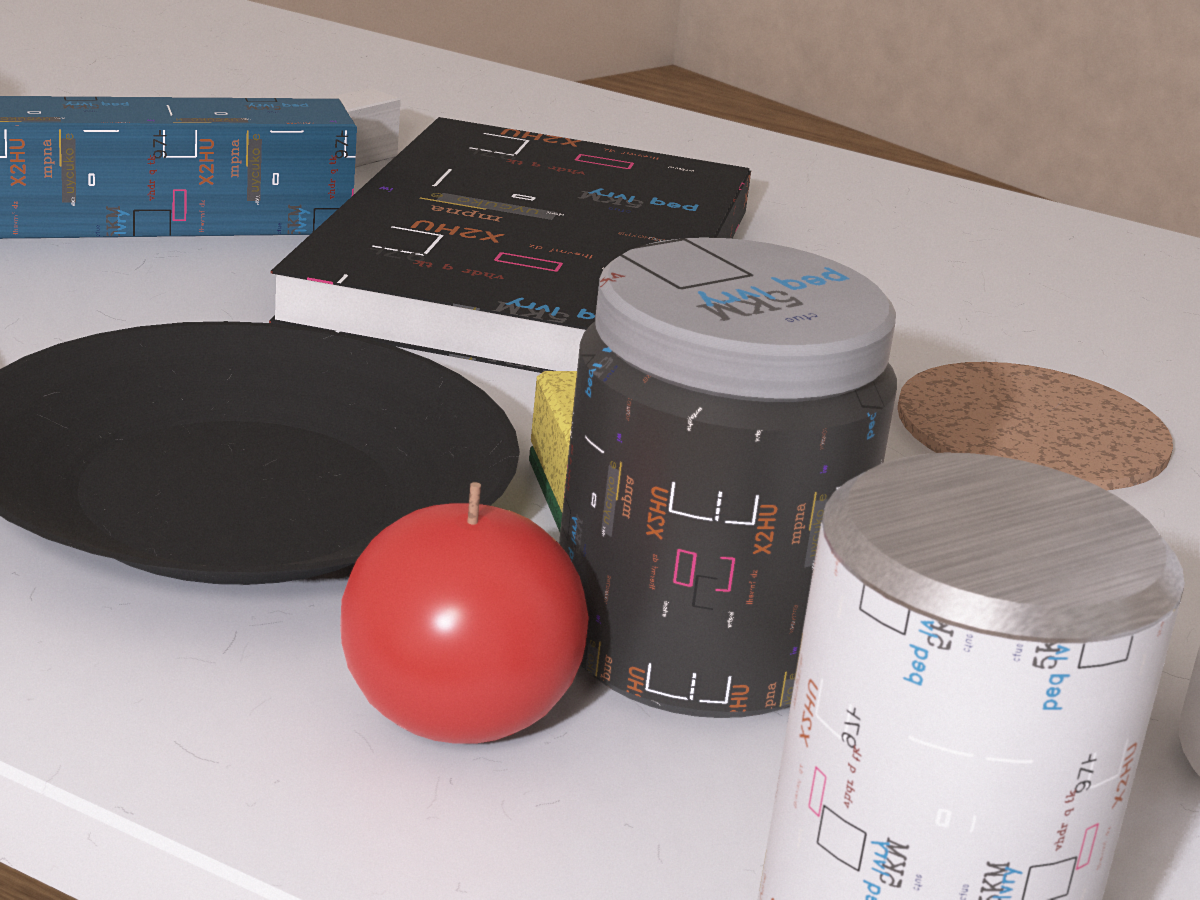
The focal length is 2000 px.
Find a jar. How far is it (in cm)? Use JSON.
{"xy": [716, 462], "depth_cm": 48.1}
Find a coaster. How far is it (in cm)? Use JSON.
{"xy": [1036, 421], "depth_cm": 70.1}
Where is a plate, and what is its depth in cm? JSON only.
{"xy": [239, 447], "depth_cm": 62.2}
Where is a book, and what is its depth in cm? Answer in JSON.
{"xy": [496, 241], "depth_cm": 76.2}
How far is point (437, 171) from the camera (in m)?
0.829
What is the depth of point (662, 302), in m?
0.490
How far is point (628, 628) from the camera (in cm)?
50.9
